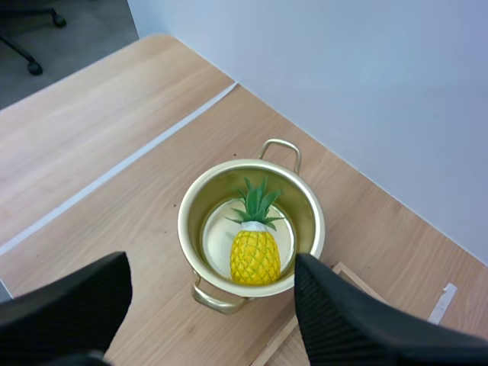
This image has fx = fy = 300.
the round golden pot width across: 16cm
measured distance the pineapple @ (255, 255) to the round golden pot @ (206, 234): 9cm
